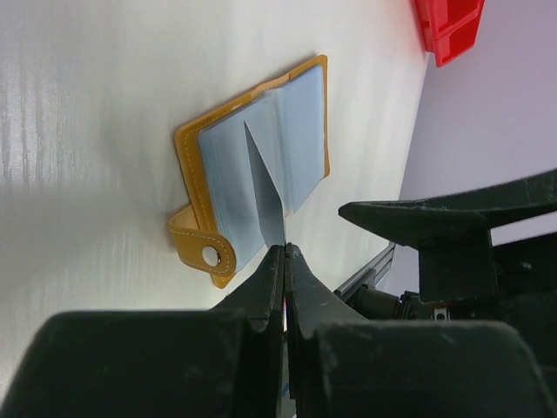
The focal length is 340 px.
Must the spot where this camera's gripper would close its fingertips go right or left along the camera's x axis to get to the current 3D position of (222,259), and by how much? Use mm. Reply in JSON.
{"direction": "left", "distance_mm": 27}

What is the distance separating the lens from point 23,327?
114 mm

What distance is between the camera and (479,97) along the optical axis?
2.275 ft

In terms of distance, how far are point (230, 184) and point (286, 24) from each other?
0.361 ft

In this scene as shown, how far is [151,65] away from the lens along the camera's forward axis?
135mm

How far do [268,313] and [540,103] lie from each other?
794 mm

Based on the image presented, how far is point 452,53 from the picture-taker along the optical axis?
24.43 inches

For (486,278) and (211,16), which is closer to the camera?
(211,16)

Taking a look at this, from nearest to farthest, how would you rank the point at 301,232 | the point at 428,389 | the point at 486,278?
1. the point at 428,389
2. the point at 486,278
3. the point at 301,232

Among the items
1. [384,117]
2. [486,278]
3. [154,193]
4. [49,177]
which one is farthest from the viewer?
[384,117]

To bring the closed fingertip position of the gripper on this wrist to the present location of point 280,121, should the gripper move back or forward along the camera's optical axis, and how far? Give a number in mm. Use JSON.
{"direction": "forward", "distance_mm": 63}

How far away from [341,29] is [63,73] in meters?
0.239

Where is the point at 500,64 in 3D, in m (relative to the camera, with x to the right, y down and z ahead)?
(0.435, -0.289, 0.672)

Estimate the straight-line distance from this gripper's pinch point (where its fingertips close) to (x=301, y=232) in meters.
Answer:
0.158

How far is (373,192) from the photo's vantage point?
0.511m

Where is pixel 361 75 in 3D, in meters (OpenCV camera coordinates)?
(0.082, -0.140, 0.353)

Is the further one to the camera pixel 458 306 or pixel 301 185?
pixel 301 185

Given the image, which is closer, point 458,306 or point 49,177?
point 49,177

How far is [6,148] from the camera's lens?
0.324ft

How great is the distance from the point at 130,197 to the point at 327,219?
245 mm

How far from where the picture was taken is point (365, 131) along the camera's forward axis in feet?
1.334

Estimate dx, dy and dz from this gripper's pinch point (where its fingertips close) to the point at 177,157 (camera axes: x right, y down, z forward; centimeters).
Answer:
(-5.0, -4.3, 0.8)

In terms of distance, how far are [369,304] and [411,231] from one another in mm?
327

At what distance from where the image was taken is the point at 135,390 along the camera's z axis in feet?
0.098

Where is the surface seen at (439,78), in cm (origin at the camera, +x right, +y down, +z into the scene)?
(33.5, -27.9, 72.0)

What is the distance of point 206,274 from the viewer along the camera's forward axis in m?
0.197

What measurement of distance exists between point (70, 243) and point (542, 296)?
0.221m
